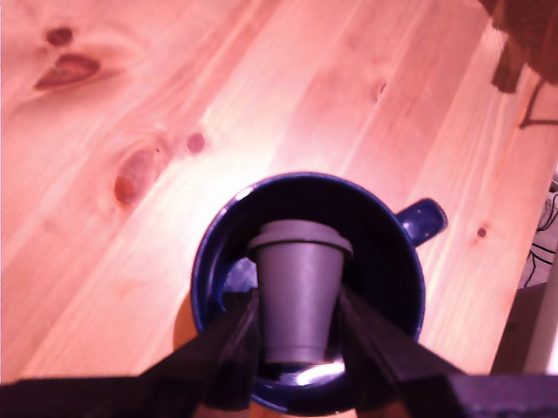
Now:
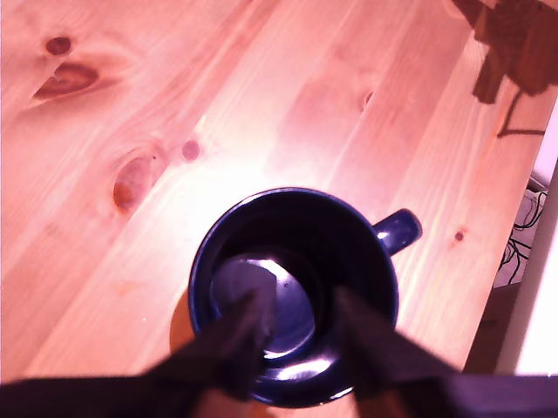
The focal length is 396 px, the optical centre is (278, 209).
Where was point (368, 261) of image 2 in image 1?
[389, 254]
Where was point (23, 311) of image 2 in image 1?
[18, 311]
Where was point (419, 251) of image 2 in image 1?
[440, 247]
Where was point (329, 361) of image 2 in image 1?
[344, 364]
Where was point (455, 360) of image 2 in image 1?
[480, 366]
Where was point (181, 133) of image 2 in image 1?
[186, 125]
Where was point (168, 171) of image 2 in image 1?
[172, 164]
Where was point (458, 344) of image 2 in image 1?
[483, 348]
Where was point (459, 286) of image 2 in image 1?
[483, 285]
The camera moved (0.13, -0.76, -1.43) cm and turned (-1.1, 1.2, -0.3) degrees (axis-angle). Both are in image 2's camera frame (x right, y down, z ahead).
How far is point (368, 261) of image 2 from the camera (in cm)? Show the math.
In image 1: (389, 254)
Lens distortion: small
Without the rotation = (389, 254) rotated by (1.1, -1.2, 0.3) degrees = (380, 247)
Parallax in y = 247 - 261 = -14 px
Pixels from centre = 247 - 209 = 38 px
Depth = (focal length * move down - pixels from centre * move ahead) / parallax = (396 * (-0.76) - 38 * (-1.43)) / (-14) = (-300.96 - (-54.34)) / (-14) = -246.62 / (-14) = 17.6 cm
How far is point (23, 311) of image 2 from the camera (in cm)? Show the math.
In image 1: (18, 311)
Lens distortion: small
Without the rotation = (18, 311) rotated by (1.1, -1.2, 0.3) degrees = (7, 303)
Parallax in x = 7 - 23 = -16 px
Pixels from centre = 7 - 278 = -271 px
Depth = (focal length * move right - pixels from centre * move ahead) / parallax = (396 * 0.13 - (-271) * (-1.43)) / (-16) = (51.48 - 387.53) / (-16) = -336.05 / (-16) = 21.0 cm
